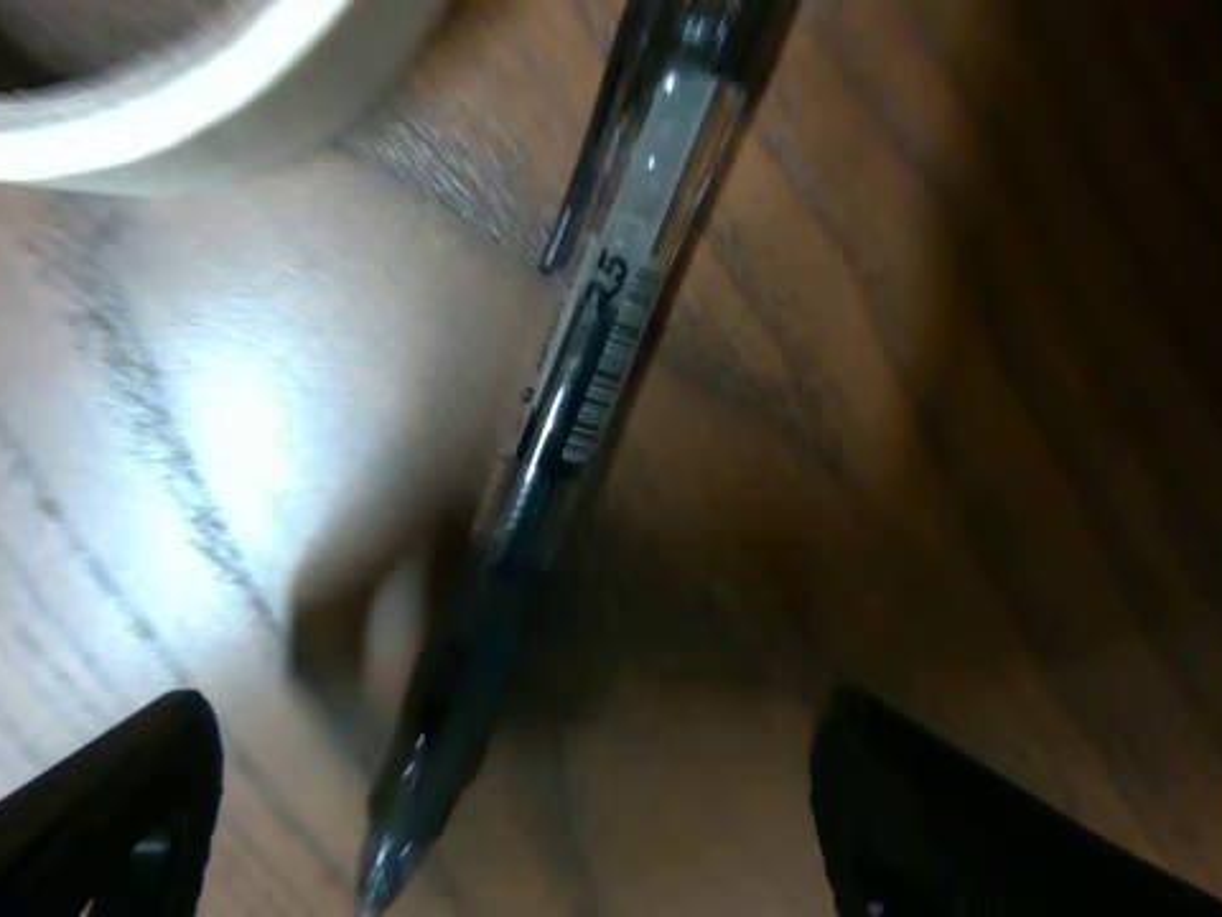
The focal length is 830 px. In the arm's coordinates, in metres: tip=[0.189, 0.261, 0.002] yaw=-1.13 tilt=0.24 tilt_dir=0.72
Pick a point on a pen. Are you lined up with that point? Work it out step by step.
Pen: at (696, 47)
Going straight down, the gripper lands at: (515, 698)
Gap right in the picture ≈ 0.019 m
Gap up in the picture ≈ 0.078 m
Picture right, in the arm's axes = (cos(yaw), sin(yaw)) = (cos(-1.13), sin(-1.13)) = (0.427, -0.904)
Picture up, in the arm's axes = (-sin(yaw), cos(yaw)) = (0.904, 0.427)
Move = gap right × picture right + gap up × picture up = 0.019 × (0.427, -0.904) + 0.078 × (0.904, 0.427) = (0.079, 0.016) m
New position = tip + move = (0.189, 0.261) + (0.079, 0.016) = (0.268, 0.277) m
Distance to move = √(0.079² + 0.016²) = 0.081 m
Lined up (within 0.02 m)? 0.081 ≥ 0.02, so no
